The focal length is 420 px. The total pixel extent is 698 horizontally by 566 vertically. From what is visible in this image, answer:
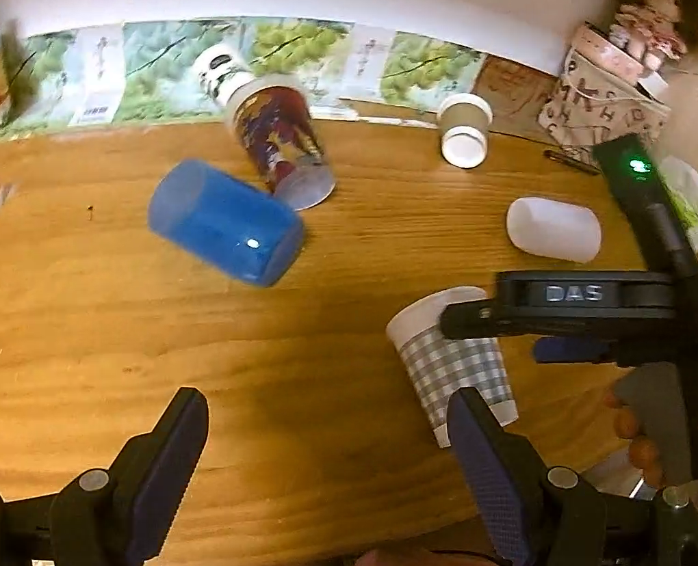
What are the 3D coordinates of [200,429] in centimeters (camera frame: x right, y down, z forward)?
(-4.0, 4.0, 10.5)

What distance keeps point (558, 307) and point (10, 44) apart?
63.4 centimetres

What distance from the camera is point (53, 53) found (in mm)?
382

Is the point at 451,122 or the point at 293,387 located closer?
the point at 293,387

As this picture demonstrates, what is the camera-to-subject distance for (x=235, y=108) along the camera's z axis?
0.36 m

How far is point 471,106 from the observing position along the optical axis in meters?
0.47

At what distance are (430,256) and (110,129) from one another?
0.37 meters

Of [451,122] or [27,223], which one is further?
[451,122]

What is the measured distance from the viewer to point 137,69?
447 millimetres

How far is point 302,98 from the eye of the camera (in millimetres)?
368

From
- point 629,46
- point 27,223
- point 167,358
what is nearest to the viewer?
point 167,358

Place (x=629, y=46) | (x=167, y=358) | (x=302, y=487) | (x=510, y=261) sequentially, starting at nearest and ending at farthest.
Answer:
(x=302, y=487), (x=167, y=358), (x=510, y=261), (x=629, y=46)

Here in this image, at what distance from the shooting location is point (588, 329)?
0.467 feet

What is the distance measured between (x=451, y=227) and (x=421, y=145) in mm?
153

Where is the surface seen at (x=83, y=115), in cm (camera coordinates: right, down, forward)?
(-32.0, -20.7, 40.7)

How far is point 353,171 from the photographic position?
425 millimetres

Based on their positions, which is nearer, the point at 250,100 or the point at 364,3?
the point at 250,100

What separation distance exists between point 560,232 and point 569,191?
20.7cm

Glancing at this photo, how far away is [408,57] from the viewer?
540mm

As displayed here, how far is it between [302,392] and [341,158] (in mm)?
272

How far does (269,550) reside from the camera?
7.46 inches

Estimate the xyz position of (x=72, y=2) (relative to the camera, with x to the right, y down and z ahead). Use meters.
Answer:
(-0.330, -0.347, 0.343)

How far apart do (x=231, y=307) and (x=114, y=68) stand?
40.0 cm
